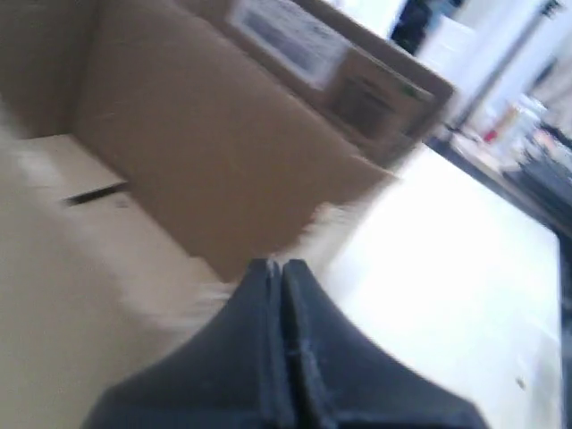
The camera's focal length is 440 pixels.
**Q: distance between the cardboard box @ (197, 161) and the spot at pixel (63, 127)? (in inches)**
about 7.0in

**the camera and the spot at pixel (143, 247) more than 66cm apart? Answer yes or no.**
no

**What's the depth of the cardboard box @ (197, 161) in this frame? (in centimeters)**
about 37.9cm

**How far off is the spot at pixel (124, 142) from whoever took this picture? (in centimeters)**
about 42.2cm

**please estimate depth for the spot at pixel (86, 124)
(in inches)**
about 17.5in

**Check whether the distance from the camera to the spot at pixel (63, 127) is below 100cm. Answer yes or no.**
yes

